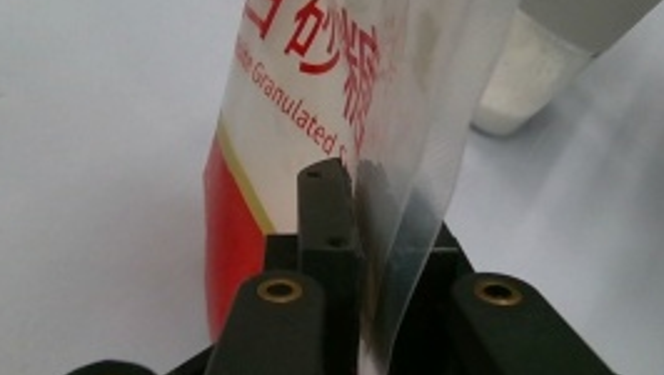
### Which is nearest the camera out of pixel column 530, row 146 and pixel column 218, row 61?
Pixel column 218, row 61.

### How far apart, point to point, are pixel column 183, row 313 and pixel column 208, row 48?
5.0 inches.

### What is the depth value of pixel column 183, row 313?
7.3 inches.

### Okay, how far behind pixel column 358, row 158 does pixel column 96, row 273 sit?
3.1 inches.

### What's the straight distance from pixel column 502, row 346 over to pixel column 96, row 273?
6.0 inches.

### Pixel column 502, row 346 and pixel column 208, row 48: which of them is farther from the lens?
Pixel column 208, row 48.

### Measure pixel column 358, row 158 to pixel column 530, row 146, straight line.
8.9 inches.

